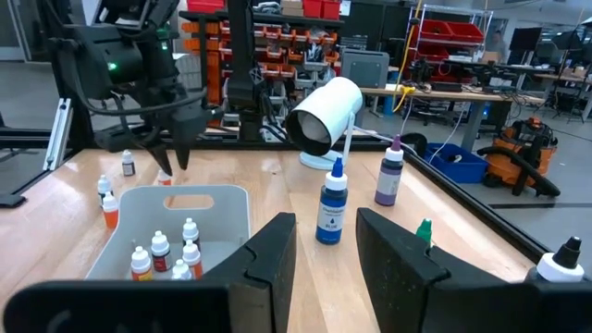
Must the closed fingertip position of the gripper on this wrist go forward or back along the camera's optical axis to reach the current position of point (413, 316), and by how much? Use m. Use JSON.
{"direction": "back", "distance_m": 0.043}

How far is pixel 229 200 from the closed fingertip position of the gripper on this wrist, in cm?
25.8

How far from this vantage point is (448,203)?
497mm

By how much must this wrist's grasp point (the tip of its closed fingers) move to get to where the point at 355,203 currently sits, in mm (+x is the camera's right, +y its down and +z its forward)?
(82, 40, 373)

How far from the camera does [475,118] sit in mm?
2668

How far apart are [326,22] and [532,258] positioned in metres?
1.85

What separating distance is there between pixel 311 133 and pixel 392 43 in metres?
3.33

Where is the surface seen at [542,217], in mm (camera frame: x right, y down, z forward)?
(1618, 332, 1963)

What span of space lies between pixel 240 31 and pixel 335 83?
20.4 centimetres

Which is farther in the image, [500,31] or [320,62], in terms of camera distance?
[500,31]

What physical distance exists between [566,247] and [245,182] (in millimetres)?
420

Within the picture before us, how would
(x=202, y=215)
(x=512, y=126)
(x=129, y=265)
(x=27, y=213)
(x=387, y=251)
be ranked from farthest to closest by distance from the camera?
(x=512, y=126) → (x=27, y=213) → (x=202, y=215) → (x=129, y=265) → (x=387, y=251)

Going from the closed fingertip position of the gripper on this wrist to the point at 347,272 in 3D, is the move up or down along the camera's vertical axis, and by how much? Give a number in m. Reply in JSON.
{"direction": "down", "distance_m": 0.100}

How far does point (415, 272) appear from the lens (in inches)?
2.51

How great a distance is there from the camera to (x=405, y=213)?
0.47m

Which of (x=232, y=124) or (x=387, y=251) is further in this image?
(x=232, y=124)

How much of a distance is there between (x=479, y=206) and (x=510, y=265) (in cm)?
12.2

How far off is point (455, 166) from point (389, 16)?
2054 mm

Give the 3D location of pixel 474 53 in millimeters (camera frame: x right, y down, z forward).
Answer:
(2087, -1356, 3521)

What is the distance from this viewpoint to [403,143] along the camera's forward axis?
70.2 cm

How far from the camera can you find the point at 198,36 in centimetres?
218.5

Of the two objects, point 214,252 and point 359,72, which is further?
point 359,72

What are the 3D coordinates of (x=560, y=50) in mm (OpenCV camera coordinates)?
(3240, -1449, 3674)

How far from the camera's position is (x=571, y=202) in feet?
7.21

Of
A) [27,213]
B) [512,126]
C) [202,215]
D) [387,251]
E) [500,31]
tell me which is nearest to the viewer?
[387,251]

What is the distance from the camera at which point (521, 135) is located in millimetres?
2211

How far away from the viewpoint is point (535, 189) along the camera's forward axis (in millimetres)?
2332
